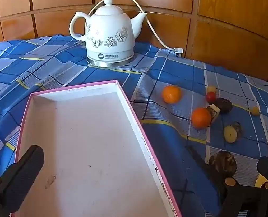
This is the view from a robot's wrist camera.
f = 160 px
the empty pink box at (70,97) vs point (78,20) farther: Point (78,20)
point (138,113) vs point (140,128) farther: Point (138,113)
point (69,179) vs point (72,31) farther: Point (72,31)
